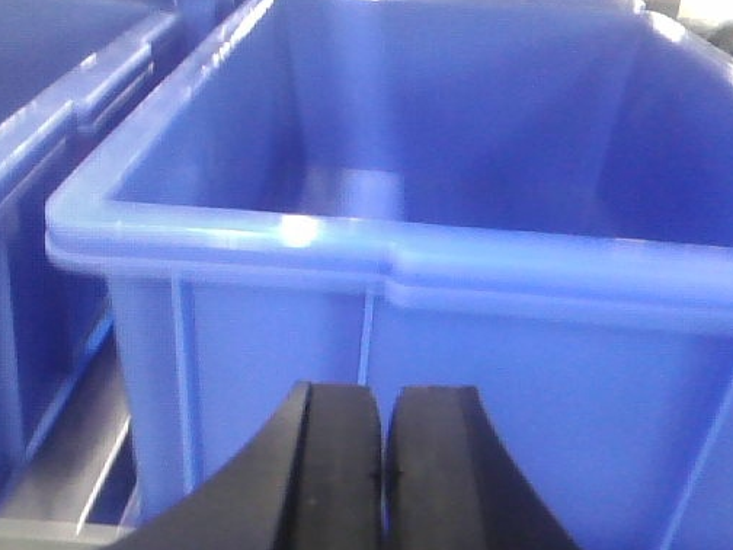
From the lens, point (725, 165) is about 46 centimetres away.
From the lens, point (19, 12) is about 51 centimetres away.
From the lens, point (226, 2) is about 54 centimetres away.
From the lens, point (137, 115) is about 31 centimetres away.
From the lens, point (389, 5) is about 62 centimetres away.
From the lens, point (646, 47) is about 61 centimetres away.
